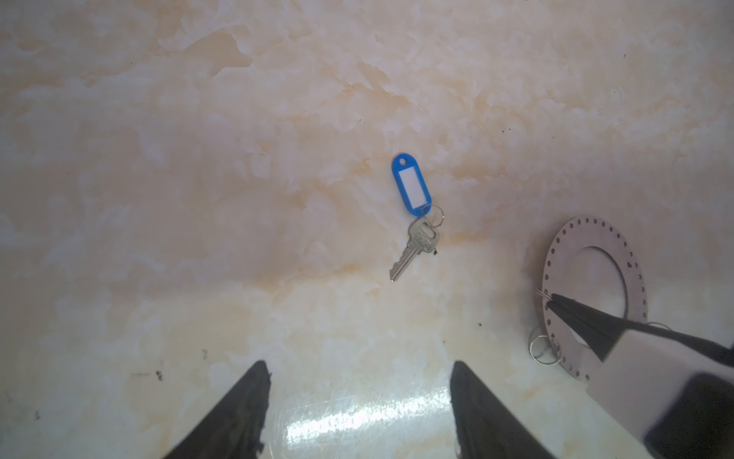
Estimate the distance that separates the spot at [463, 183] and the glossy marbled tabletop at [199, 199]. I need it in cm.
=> I'd say 20.0cm.
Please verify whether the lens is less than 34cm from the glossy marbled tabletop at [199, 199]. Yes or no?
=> Yes.
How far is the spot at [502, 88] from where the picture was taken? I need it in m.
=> That's 0.235m.
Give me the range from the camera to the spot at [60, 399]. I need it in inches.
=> 5.7in or so.
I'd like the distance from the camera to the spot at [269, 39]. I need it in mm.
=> Depth: 190mm.
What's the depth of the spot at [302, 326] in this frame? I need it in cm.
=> 17.7cm from the camera.
